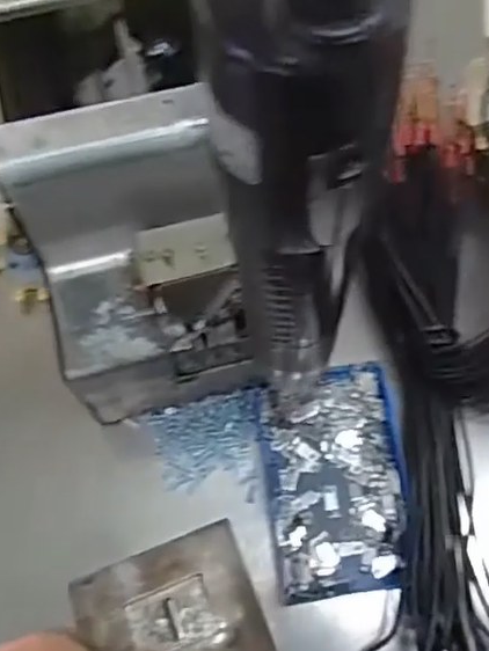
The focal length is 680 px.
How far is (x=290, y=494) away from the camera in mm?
338

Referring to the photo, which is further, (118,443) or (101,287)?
(118,443)

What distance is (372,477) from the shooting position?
0.340 m

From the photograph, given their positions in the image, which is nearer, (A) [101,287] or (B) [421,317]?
(A) [101,287]

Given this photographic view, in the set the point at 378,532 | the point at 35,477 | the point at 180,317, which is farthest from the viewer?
the point at 35,477

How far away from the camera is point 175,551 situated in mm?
311

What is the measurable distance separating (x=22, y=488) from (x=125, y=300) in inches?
15.51

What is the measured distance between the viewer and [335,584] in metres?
0.319

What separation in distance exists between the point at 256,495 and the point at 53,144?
7.54 inches

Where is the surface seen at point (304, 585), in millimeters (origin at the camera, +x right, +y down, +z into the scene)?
(28, 124, 316)

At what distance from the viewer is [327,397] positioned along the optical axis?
0.355 meters

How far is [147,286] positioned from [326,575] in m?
0.162

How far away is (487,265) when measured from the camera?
36.6 centimetres

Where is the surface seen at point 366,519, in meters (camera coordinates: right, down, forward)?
(0.061, 0.097, 0.331)

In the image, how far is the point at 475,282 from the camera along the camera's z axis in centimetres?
36.1

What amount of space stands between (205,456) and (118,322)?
0.095 meters

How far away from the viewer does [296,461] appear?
1.133 ft

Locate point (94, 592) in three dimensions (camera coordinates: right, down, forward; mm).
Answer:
(-68, 121, 303)

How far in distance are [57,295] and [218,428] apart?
0.109 m

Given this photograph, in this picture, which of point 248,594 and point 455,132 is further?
point 455,132

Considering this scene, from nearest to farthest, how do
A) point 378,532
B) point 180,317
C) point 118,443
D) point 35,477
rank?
point 180,317 → point 378,532 → point 118,443 → point 35,477

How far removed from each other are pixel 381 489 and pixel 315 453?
0.038 meters

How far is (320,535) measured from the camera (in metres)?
0.328
